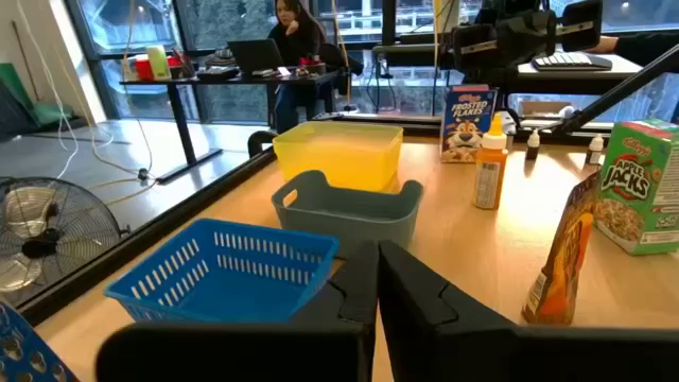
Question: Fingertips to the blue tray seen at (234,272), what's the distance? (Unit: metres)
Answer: About 0.275 metres straight-line.

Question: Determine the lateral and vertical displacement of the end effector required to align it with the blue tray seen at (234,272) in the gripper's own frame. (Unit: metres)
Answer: It's 0.121 metres left and 0.138 metres down.

